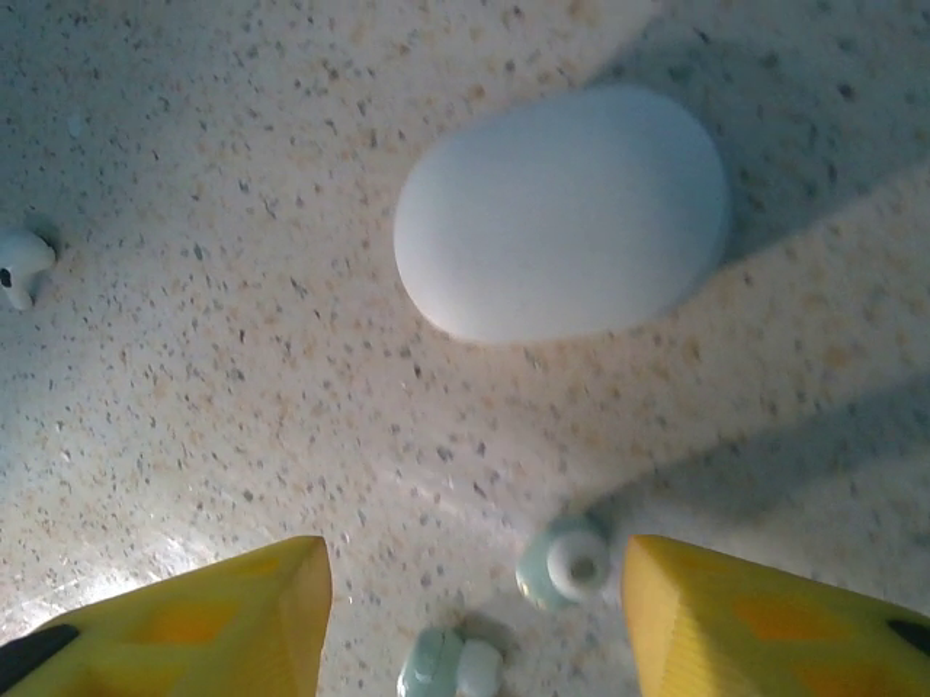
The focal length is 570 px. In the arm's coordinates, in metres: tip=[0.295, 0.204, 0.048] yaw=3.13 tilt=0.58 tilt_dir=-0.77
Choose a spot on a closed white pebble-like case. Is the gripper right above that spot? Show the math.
Closed white pebble-like case: at (564, 211)
Going straight down, the gripper lands at: (548, 497)
Offset right in the picture ~ 0.011 m
Offset up in the picture ~ 0.058 m
Picture right, in the arm's axes = (cos(yaw), sin(yaw)) = (cos(3.13), sin(3.13)) = (-1.000, 0.012)
Picture up, in the arm's axes = (-sin(yaw), cos(yaw)) = (-0.012, -1.000)
Move = offset right * picture right + offset up * picture up = 0.011 * (-1.000, 0.012) + 0.058 * (-0.012, -1.000) = (-0.012, -0.058) m
New position = tip + move = (0.295, 0.204) + (-0.012, -0.058) = (0.283, 0.146) m
Distance to move = sqrt((-0.012)**2 + (-0.058)**2) = 0.059 m
Lined up (within 0.02 m)? 0.059 >= 0.02, so no
